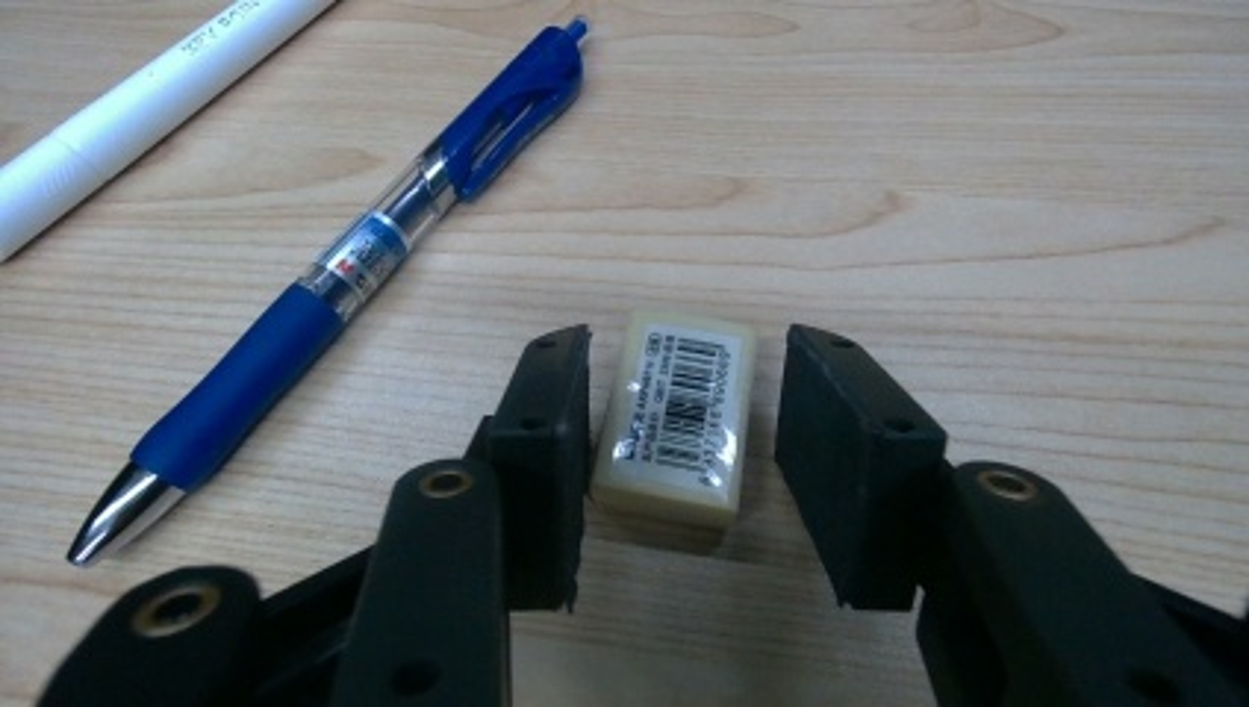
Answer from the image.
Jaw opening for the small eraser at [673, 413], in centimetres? 2.1 cm
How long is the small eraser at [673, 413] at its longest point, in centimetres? 3.4 cm
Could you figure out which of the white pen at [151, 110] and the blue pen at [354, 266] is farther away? the white pen
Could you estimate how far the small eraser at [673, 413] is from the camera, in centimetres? 10.0 cm
